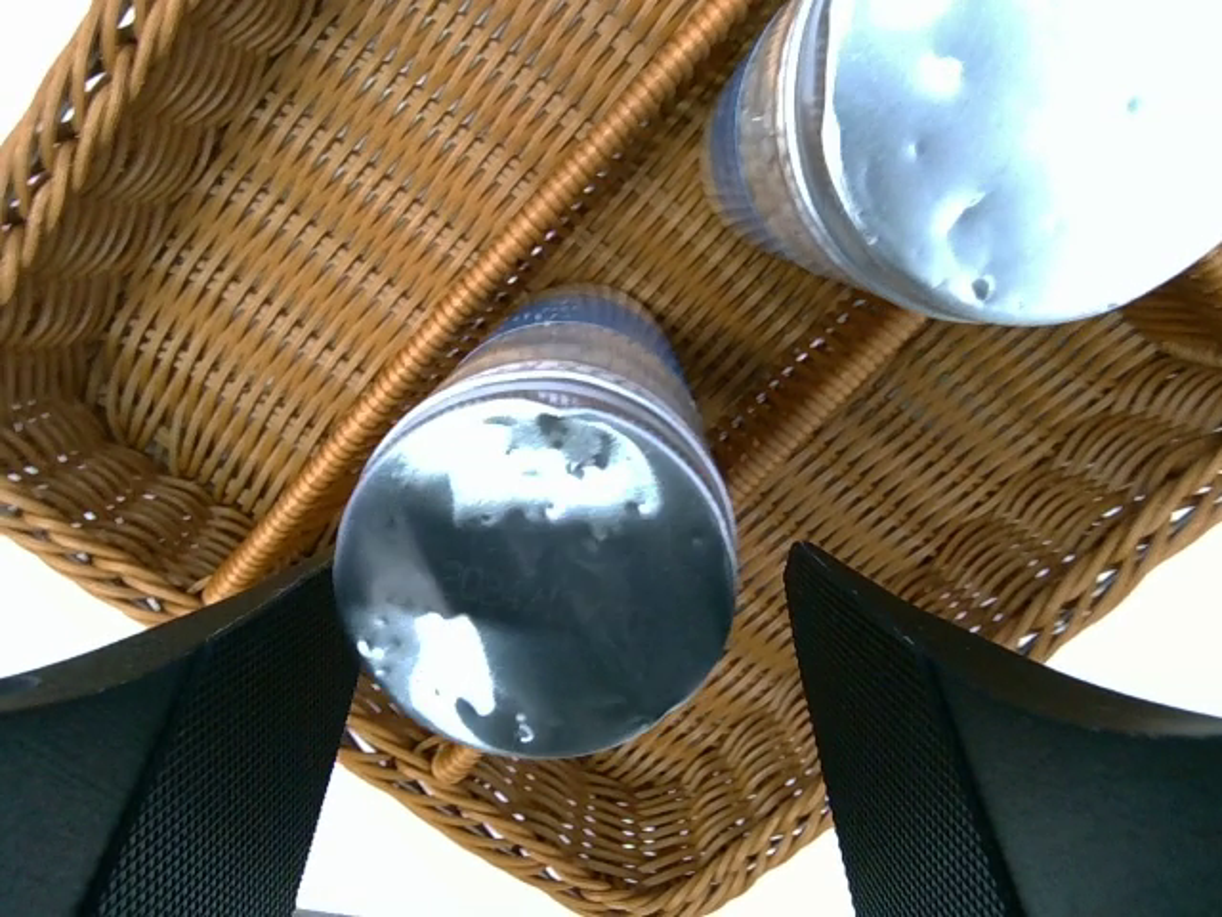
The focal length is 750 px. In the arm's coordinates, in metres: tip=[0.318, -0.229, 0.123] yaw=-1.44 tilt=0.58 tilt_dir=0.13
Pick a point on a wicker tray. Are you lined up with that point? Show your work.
Wicker tray: at (230, 287)
Spot straight below the gripper: (578, 552)
Offset right in the picture ≈ -0.114 m
Offset up in the picture ≈ 0.043 m
Picture right, in the arm's axes = (cos(yaw), sin(yaw)) = (cos(-1.44), sin(-1.44)) = (0.130, -0.991)
Picture up, in the arm's axes = (-sin(yaw), cos(yaw)) = (0.991, 0.130)
Move = offset right × picture right + offset up × picture up = -0.114 × (0.130, -0.991) + 0.043 × (0.991, 0.130) = (0.028, 0.119) m
Goal = tip + move = (0.318, -0.229) + (0.028, 0.119) = (0.346, -0.110) m
Length of the move = √(0.028² + 0.119²) = 0.122 m
Lined up (within 0.02 m)? 0.122 ≥ 0.02, so no
